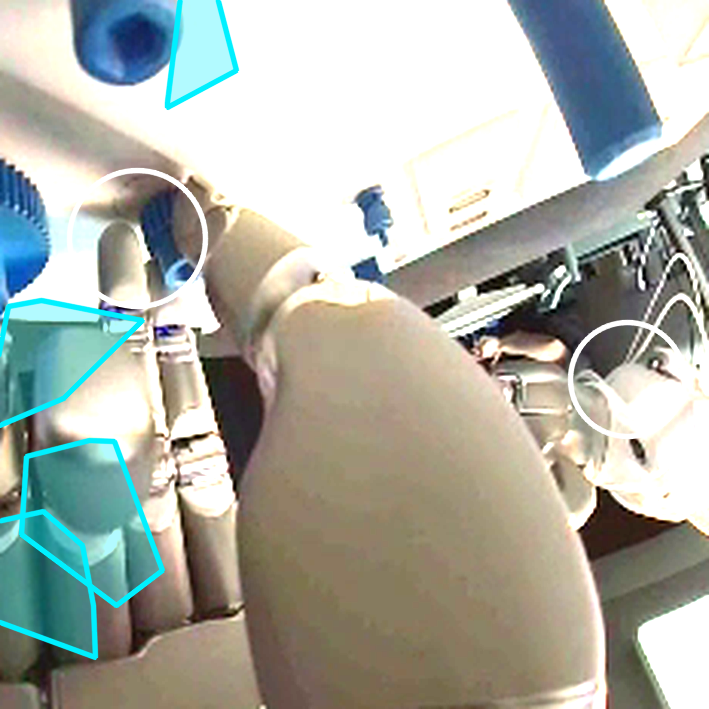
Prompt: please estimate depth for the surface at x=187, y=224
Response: 4.0 inches

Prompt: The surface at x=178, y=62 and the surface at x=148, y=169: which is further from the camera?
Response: the surface at x=148, y=169

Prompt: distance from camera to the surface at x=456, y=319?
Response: 66.7 inches

